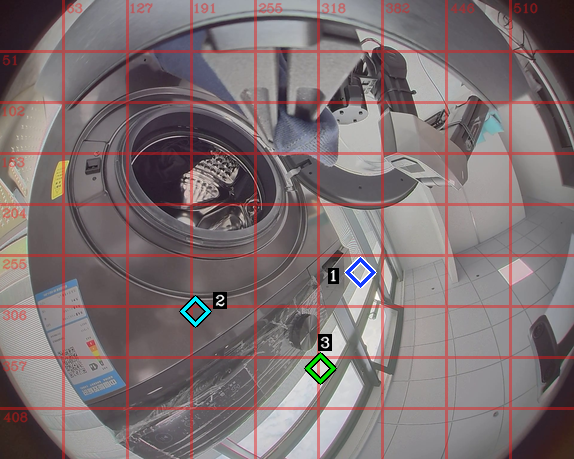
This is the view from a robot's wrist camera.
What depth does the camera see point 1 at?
232.3 centimetres

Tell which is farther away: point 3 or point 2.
Point 3

